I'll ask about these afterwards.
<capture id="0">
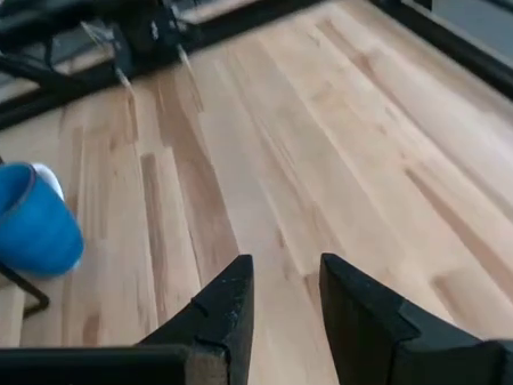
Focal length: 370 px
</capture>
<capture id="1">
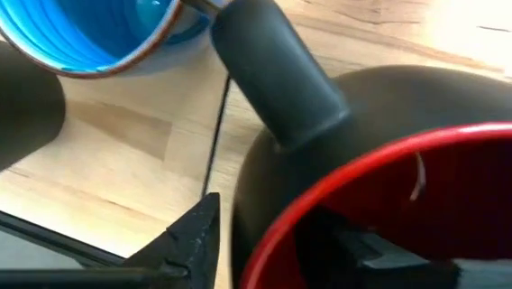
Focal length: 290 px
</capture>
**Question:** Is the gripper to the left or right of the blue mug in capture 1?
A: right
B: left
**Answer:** A

